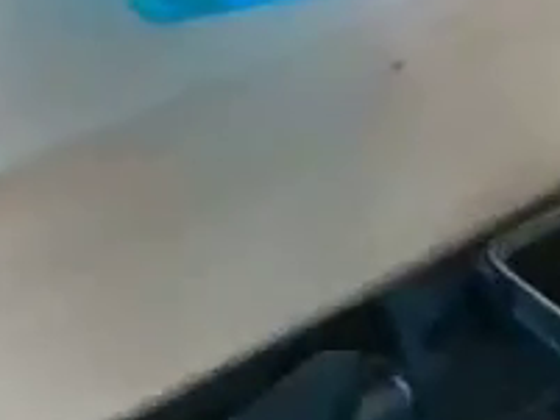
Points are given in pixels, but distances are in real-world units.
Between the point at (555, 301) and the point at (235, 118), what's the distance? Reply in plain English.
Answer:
Best guess: 0.067 m.
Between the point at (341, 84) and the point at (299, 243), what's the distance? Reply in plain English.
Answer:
Best guess: 0.031 m.
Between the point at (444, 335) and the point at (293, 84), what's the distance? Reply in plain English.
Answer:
Best guess: 0.059 m.
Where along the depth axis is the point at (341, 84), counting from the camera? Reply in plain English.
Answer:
Approximately 0.168 m.
